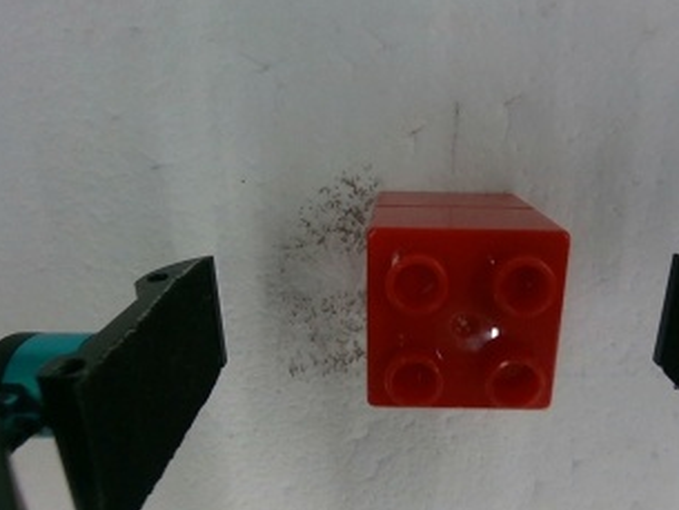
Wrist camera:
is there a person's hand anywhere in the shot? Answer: No, there's no hand in view.
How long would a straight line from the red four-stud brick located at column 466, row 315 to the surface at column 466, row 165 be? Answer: 0.046 m.
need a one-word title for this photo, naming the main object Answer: Brick
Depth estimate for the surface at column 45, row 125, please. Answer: 0.118 m.
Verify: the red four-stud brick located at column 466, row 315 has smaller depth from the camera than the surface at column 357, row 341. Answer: Yes.
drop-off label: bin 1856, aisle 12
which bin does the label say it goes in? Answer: Bin 1856
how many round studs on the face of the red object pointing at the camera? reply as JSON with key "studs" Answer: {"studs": 4}
